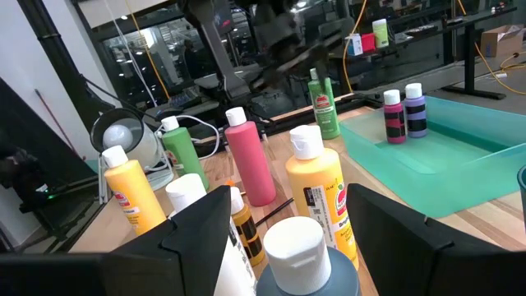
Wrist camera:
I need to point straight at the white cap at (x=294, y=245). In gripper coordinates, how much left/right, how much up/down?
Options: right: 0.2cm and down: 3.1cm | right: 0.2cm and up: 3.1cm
right: 0.2cm and down: 3.1cm
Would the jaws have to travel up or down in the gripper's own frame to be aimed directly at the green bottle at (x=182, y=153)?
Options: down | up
down
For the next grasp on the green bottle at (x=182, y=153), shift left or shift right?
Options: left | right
left
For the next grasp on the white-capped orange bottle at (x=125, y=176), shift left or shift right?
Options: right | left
left
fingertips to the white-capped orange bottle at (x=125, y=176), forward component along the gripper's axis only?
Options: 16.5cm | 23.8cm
23.8cm
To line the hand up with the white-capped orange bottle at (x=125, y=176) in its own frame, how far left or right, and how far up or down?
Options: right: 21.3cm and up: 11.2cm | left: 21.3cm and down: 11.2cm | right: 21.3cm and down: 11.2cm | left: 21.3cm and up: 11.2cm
left: 21.3cm and down: 11.2cm
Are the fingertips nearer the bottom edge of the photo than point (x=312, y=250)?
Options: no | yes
no
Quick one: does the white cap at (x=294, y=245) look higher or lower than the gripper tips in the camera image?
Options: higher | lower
lower
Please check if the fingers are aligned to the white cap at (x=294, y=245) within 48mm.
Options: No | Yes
Yes
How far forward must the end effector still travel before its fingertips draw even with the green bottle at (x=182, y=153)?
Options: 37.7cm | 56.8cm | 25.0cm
37.7cm
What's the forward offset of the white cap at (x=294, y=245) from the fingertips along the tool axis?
0.5cm
